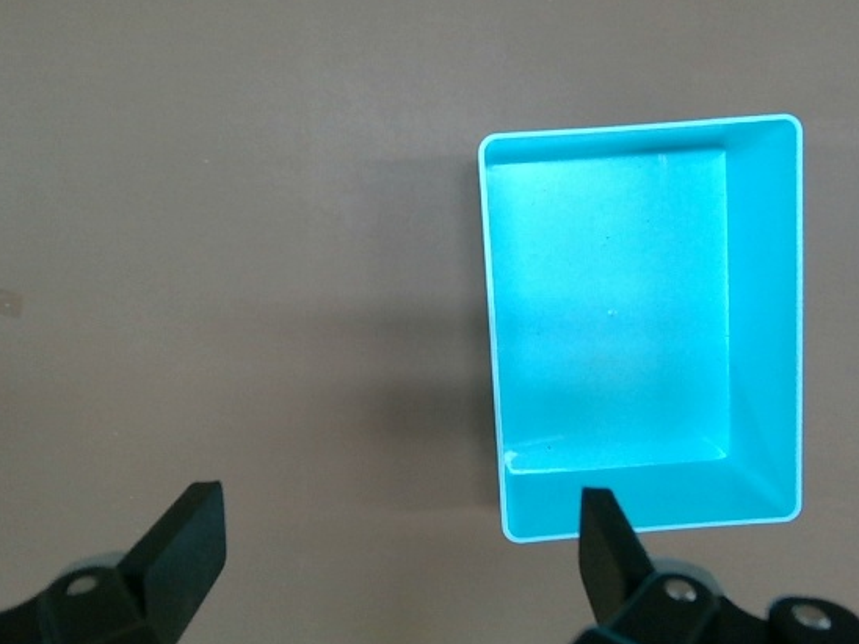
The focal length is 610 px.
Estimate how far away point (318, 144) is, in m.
0.54
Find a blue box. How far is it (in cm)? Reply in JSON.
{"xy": [643, 243], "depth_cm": 55.1}
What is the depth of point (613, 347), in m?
0.56
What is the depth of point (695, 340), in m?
0.56
